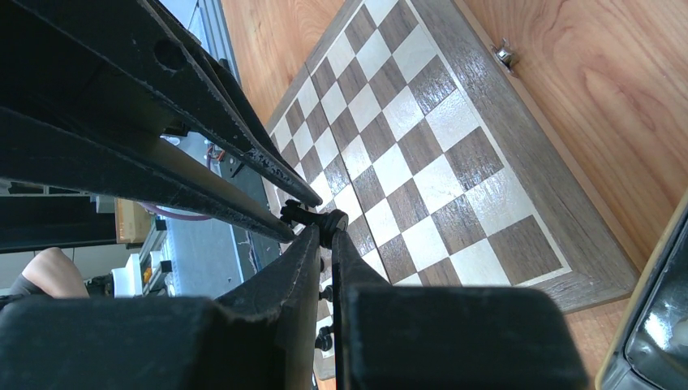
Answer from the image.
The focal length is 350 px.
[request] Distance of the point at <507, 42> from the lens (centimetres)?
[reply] 21.8
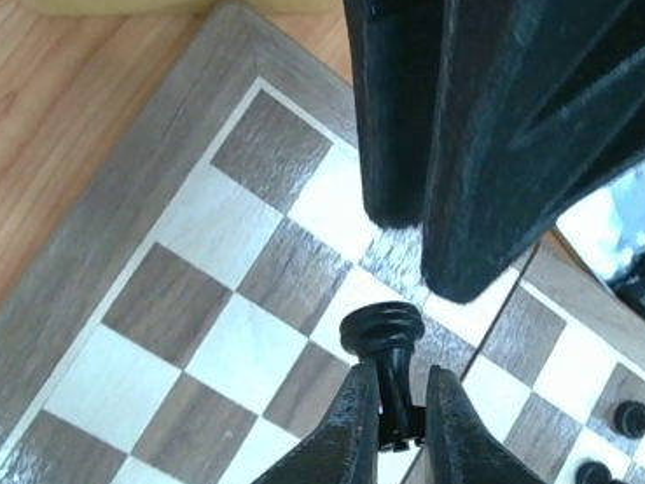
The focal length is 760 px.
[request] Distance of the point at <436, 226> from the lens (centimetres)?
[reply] 13.2
